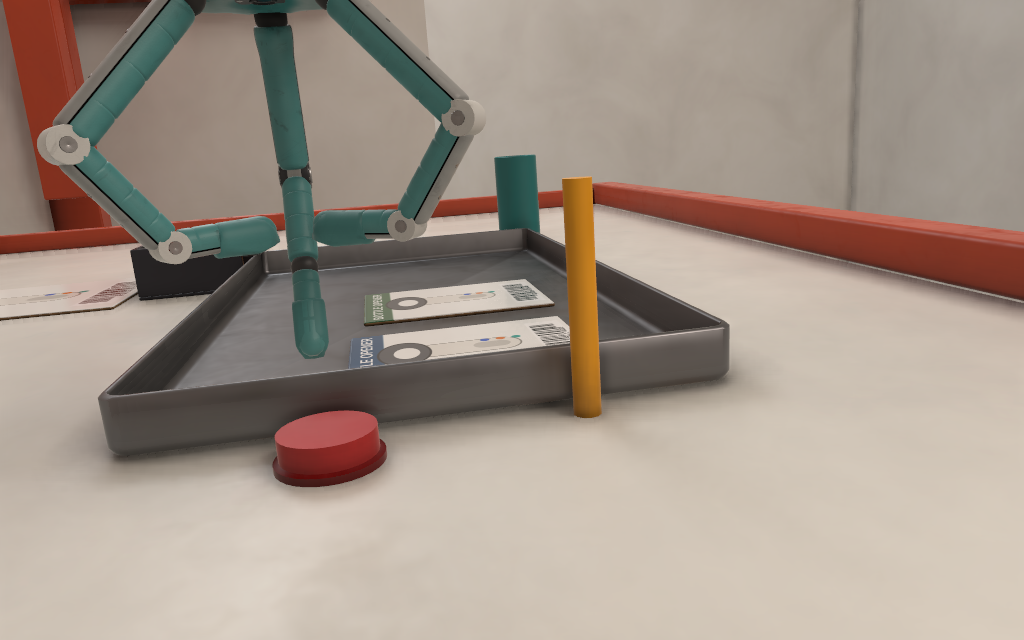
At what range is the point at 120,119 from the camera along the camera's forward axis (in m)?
2.080

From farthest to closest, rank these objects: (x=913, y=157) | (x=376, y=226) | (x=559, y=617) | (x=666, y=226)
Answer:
(x=913, y=157), (x=666, y=226), (x=376, y=226), (x=559, y=617)

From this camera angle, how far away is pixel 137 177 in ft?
6.957

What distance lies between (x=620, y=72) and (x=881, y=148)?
122.6 centimetres

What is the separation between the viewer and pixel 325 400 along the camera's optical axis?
1.335 feet

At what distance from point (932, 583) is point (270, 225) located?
283mm

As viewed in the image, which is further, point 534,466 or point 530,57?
point 530,57

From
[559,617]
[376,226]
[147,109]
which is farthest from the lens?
[147,109]

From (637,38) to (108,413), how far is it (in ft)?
10.477

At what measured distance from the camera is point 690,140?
3.362m

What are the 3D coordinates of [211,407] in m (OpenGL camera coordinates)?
(-0.161, -0.047, -0.396)

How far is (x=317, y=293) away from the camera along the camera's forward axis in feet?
1.142

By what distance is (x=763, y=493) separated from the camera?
1.021 ft

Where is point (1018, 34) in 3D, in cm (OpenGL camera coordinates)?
(175.8, 99.1, -257.2)

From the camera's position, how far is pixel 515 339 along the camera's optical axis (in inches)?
21.65

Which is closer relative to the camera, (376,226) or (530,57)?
(376,226)

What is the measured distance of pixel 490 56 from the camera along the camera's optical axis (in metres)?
3.121

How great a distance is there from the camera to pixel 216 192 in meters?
2.168

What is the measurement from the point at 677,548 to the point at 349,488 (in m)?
0.153

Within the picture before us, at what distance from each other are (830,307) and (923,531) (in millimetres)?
366

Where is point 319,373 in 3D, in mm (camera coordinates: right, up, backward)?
(-105, -29, -404)

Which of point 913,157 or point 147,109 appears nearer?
point 147,109

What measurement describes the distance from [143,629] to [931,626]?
25.2 cm
